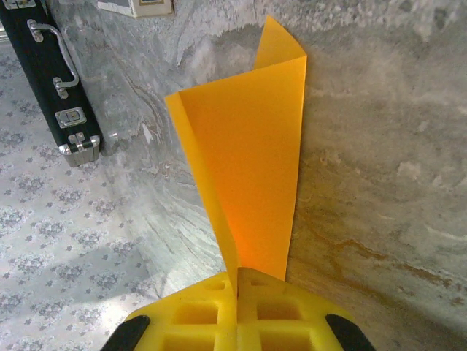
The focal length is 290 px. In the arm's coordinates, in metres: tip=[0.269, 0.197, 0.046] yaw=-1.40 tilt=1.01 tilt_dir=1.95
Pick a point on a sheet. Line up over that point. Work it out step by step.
Sheet: pixel (255, 161)
Where the gripper would land: (308, 242)
Gap right in the picture ≈ -0.016 m
Gap up in the picture ≈ 0.032 m
Picture right, in the arm's axes = (cos(yaw), sin(yaw)) = (cos(-1.40), sin(-1.40)) = (0.170, -0.985)
Picture up, in the arm's axes = (-sin(yaw), cos(yaw)) = (0.985, 0.170)
Move = gap right × picture right + gap up × picture up = -0.016 × (0.170, -0.985) + 0.032 × (0.985, 0.170) = (0.029, 0.021) m
Target = tip + move = (0.269, 0.197) + (0.029, 0.021) = (0.298, 0.218) m
Distance to move = √(0.029² + 0.021²) = 0.036 m
Lined up already (within 0.02 m)? 0.036 ≥ 0.02, so no
